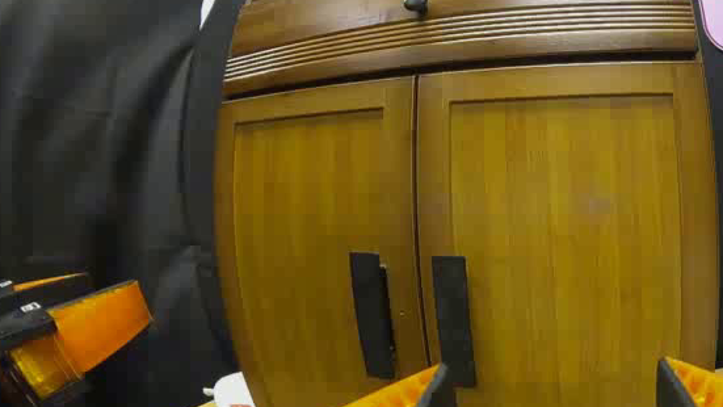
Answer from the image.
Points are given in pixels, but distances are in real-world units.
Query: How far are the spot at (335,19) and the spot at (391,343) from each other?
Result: The distance of the spot at (335,19) from the spot at (391,343) is about 42.4 cm.
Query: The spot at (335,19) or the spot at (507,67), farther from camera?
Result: Given the spot at (335,19) and the spot at (507,67), the farther one from the lens is the spot at (335,19).
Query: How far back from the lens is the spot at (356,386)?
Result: The z-distance from the camera to the spot at (356,386) is 47.1 cm.
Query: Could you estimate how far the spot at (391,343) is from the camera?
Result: The spot at (391,343) sits 43.8 cm from the camera.
